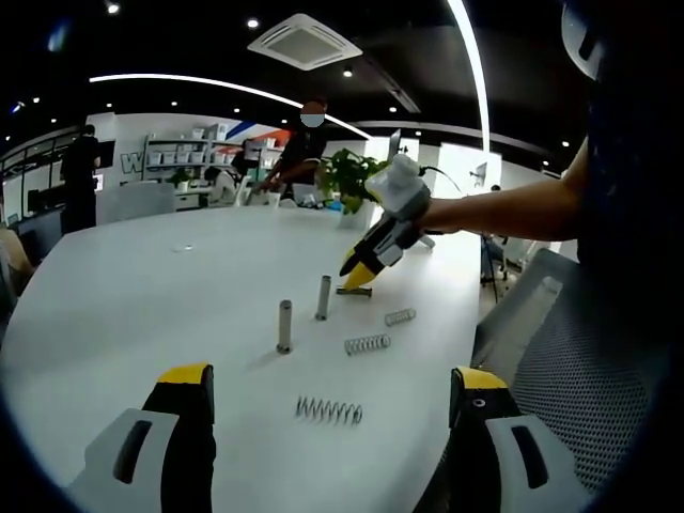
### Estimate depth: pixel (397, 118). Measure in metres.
4.401 metres or so.

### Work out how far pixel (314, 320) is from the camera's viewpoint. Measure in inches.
Pixel (314, 320) sits about 11.3 inches away.

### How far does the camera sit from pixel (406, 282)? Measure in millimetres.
It's roughly 451 millimetres from the lens.

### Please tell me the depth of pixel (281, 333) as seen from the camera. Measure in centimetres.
Looks like 21.1 centimetres.

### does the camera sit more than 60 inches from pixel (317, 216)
no

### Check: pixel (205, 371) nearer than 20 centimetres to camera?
yes

